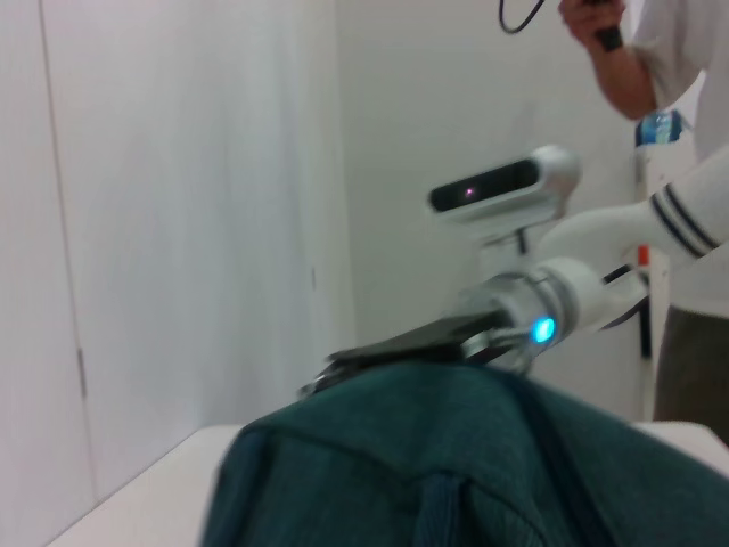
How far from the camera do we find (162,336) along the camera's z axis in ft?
2.451

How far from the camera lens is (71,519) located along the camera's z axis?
0.590 metres

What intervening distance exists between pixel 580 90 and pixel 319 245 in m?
0.708

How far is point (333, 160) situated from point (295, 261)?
37.9 cm

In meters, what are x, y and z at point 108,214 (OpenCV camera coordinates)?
(-0.233, -0.058, 0.655)

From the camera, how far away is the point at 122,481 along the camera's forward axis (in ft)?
2.190

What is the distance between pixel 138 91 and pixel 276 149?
0.436 metres

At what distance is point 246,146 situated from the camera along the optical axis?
1005mm

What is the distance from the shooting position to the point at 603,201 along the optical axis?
63.12 inches

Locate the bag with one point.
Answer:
(456, 457)

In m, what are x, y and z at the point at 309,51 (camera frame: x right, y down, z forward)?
(-0.094, -0.437, 1.353)

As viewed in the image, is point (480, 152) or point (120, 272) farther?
point (480, 152)

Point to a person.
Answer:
(697, 108)

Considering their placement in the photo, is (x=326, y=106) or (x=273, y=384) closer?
(x=273, y=384)

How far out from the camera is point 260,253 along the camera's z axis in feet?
3.430

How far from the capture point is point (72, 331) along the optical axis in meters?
0.597

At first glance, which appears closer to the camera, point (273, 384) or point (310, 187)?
point (273, 384)

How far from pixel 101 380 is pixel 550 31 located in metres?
1.319

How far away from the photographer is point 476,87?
1.608 meters
